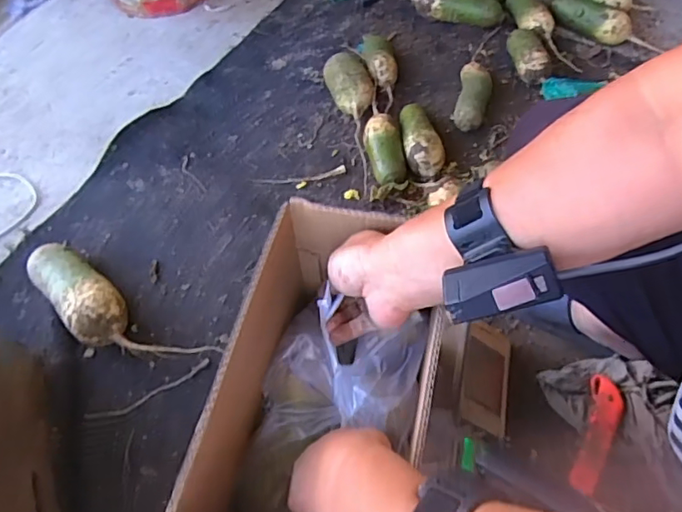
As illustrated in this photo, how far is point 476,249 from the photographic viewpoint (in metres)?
0.359

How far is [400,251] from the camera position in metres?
0.400

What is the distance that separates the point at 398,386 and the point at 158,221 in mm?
613

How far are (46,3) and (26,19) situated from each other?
0.058 metres

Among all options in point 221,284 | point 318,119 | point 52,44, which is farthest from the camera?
point 52,44

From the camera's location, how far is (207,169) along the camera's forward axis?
96.6cm

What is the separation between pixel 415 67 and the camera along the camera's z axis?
3.408 feet

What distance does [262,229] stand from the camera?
90.2cm

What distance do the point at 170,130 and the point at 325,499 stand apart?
803 millimetres

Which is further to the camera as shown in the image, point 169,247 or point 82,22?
point 82,22

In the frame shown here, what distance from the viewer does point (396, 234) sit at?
410 mm

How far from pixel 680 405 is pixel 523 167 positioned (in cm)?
21.3

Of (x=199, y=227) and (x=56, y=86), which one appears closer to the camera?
(x=199, y=227)

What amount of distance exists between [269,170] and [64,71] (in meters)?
0.501

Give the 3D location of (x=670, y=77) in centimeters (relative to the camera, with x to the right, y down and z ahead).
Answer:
(18.8, -10.2, 28.6)

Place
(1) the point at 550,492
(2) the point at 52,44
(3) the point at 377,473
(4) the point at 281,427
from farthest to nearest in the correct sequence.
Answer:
(2) the point at 52,44 → (1) the point at 550,492 → (4) the point at 281,427 → (3) the point at 377,473

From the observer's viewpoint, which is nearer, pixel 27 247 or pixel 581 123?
pixel 581 123

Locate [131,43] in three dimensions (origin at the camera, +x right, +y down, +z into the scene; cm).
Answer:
(-44.5, -45.6, 114.0)

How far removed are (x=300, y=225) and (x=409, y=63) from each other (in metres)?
0.665

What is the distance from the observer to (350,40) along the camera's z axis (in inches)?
43.43

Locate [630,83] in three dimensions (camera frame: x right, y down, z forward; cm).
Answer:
(17.5, -10.4, 30.5)

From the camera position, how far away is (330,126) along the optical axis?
995 mm

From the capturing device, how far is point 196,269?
876mm
